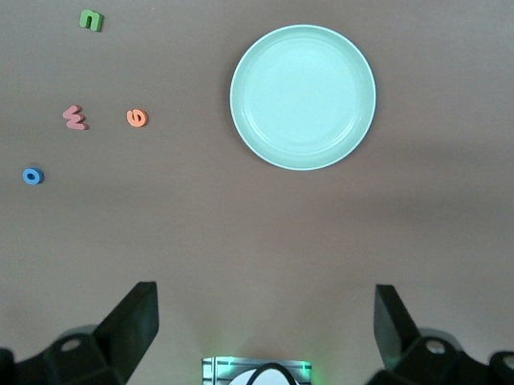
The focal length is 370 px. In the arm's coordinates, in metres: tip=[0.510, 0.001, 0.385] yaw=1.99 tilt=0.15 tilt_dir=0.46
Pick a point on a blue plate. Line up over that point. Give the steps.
Blue plate: pixel (303, 92)
Where the gripper would land: (281, 130)
Error right in the image: about 0.031 m
Error up in the image: about 0.054 m
Image right, in the arm's axes = (cos(yaw), sin(yaw)) = (cos(1.99), sin(1.99)) = (-0.407, 0.913)
Image up, in the arm's axes = (-sin(yaw), cos(yaw)) = (-0.913, -0.407)
Move = error right * image right + error up * image up = 0.031 * (-0.407, 0.913) + 0.054 * (-0.913, -0.407) = (-0.062, 0.006) m
New position = tip + move = (0.510, 0.001) + (-0.062, 0.006) = (0.448, 0.007) m
Length of the move = sqrt((-0.062)^2 + 0.006^2) = 0.062 m
Already lined up (within 0.02 m)? 0.062 >= 0.02, so no
